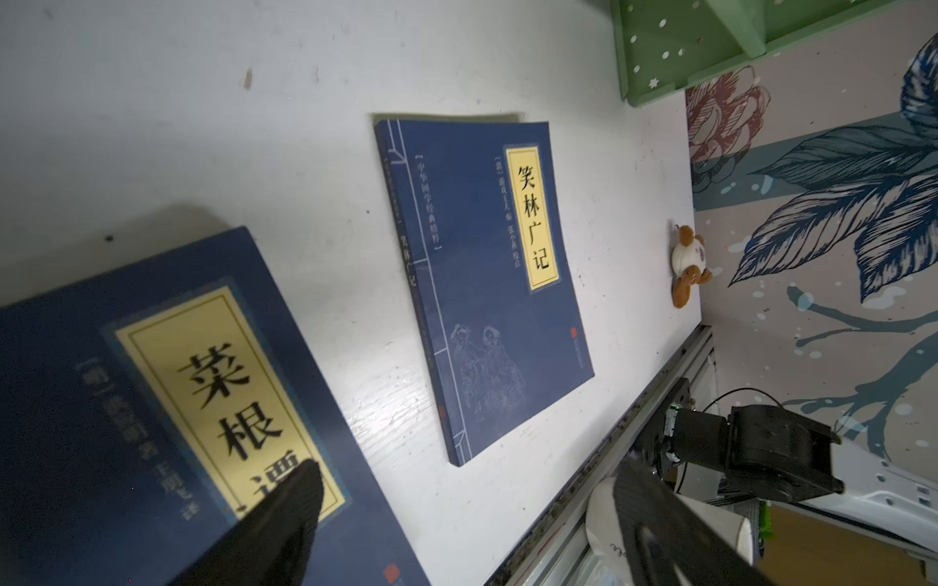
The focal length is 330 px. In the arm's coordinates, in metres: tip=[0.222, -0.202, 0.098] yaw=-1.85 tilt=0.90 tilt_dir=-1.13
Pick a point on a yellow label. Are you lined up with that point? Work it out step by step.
Yellow label: at (193, 348)
Where the gripper would land if lowered vertically: (338, 411)
Error right in the image ≈ -0.055 m
Error up in the image ≈ 0.033 m
Image right, in the arm's axes = (cos(yaw), sin(yaw)) = (cos(-1.85), sin(-1.85)) = (-0.276, -0.961)
Image up, in the arm's axes = (-sin(yaw), cos(yaw)) = (0.961, -0.276)
Move = error right × image right + error up × image up = -0.055 × (-0.276, -0.961) + 0.033 × (0.961, -0.276) = (0.047, 0.044) m
New position = tip + move = (0.222, -0.202) + (0.047, 0.044) = (0.269, -0.158) m
Length of the move = √(0.047² + 0.044²) = 0.064 m
Lined up (within 0.02 m)? 0.064 ≥ 0.02, so no
